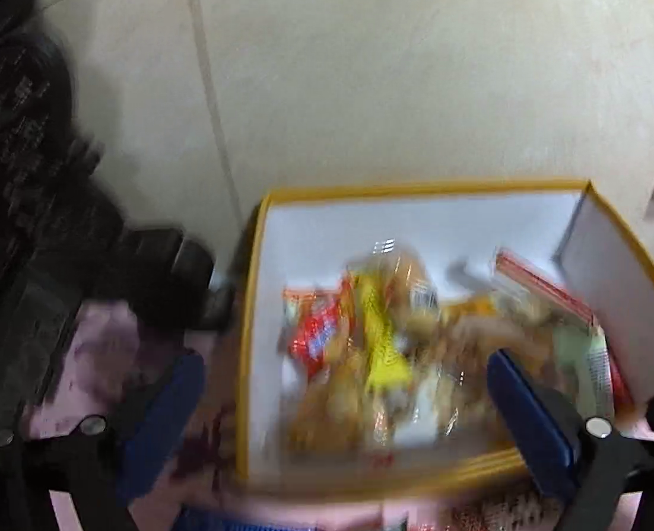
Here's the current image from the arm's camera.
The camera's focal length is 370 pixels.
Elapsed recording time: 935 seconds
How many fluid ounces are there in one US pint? There are 16 US fluid ounces in one US pint.
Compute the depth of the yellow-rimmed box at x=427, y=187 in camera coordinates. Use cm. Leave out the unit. 29.9
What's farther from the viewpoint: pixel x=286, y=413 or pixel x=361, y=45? pixel x=286, y=413
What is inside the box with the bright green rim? The rim of the box is yellow rather than green, and the box holds an assortment of small packaged items.
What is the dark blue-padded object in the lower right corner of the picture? A gripper finger
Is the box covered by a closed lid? No, the box is open at the top.
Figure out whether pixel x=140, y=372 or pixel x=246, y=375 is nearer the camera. pixel x=246, y=375
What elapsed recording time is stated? The stated elapsed recording time is 935 seconds.
